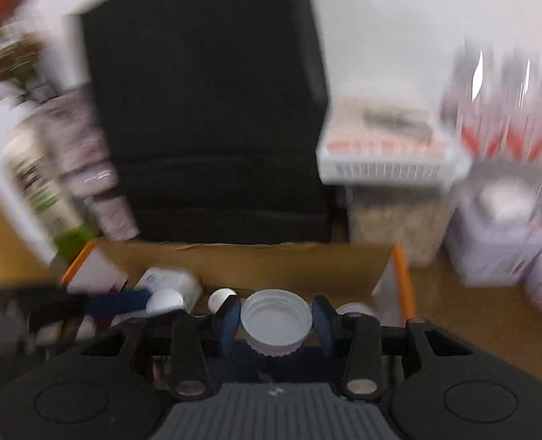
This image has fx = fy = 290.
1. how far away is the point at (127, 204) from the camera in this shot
334 mm
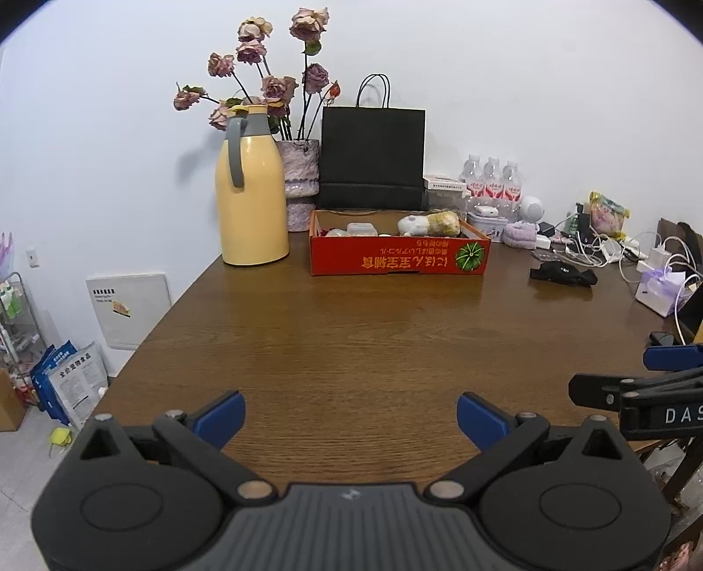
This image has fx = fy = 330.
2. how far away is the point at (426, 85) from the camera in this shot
695 mm
